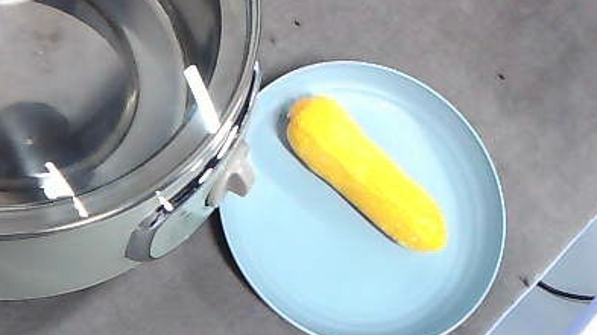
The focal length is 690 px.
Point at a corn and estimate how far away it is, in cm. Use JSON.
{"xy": [328, 140], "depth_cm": 44.2}
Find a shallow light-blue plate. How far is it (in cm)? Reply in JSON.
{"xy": [328, 272], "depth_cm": 44.9}
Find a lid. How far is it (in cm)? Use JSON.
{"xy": [25, 55], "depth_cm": 36.9}
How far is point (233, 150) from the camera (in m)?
0.334
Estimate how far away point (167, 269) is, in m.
0.427
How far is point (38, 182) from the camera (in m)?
0.317
